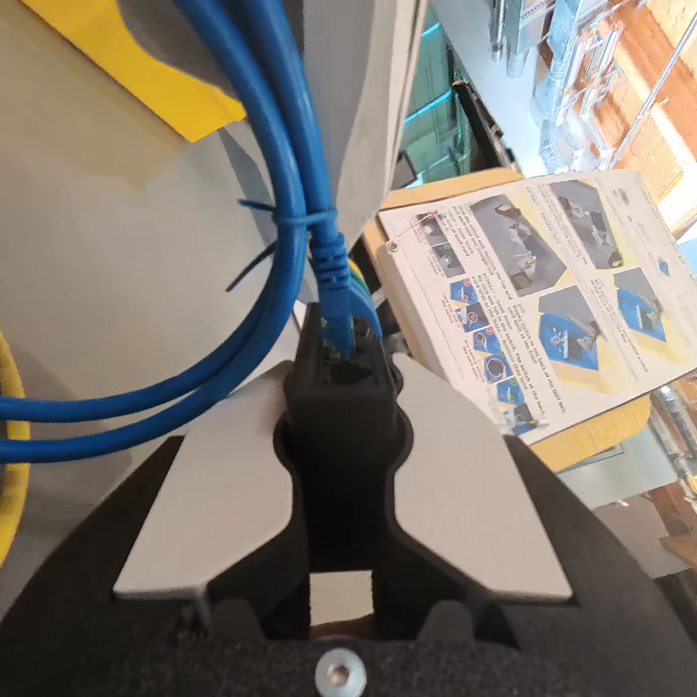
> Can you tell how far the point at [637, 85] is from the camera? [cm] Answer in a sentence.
Measured from the camera, the point at [637, 85] is 390.0 centimeters away.
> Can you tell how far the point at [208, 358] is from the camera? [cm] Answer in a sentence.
Measured from the camera, the point at [208, 358] is 10.2 centimeters away.
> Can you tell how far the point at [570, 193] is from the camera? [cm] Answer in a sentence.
Measured from the camera, the point at [570, 193] is 53.8 centimeters away.
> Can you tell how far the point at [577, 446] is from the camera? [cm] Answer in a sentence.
Measured from the camera, the point at [577, 446] is 41.4 centimeters away.
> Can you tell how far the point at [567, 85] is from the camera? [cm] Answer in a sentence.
Measured from the camera, the point at [567, 85] is 428.7 centimeters away.
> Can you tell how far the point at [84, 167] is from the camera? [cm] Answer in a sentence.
Measured from the camera, the point at [84, 167] is 25.1 centimeters away.
